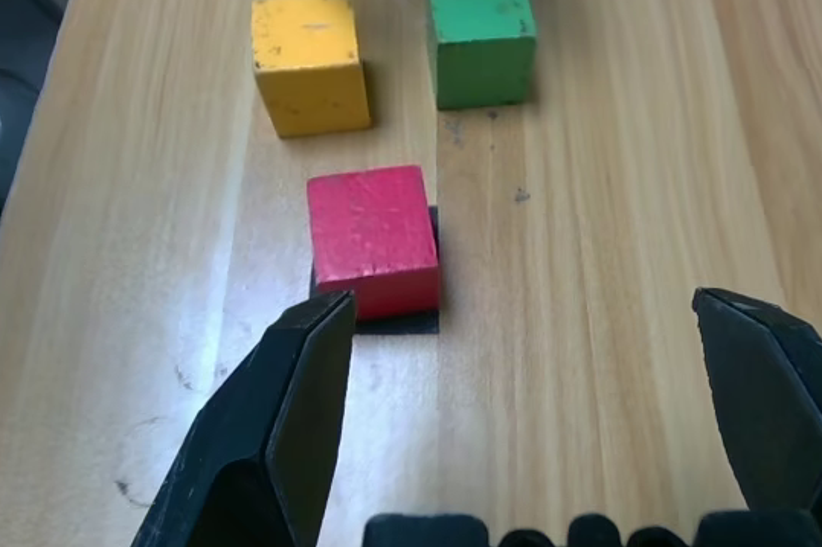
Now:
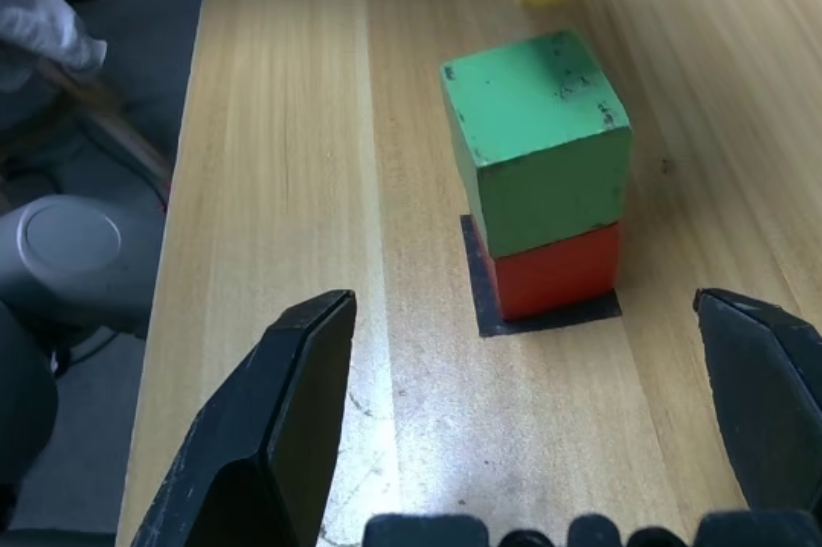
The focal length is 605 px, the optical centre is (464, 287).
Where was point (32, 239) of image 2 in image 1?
out of view
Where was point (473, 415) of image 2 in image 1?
hidden
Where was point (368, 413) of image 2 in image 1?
[188, 386]
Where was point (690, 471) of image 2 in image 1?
[456, 484]
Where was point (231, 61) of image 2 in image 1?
out of view
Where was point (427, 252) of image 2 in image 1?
[277, 237]
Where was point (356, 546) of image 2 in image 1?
hidden
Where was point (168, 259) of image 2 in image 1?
[19, 196]
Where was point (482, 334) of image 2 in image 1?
hidden
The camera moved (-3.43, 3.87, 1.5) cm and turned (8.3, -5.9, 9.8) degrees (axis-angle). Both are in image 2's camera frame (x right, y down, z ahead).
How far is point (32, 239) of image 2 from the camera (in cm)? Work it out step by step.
In image 1: out of view, so can't triangulate
Depth by eye ≈ 39.3 cm
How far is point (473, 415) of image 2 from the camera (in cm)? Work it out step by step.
In image 1: hidden, so can't triangulate
Depth by eye ≈ 19.1 cm
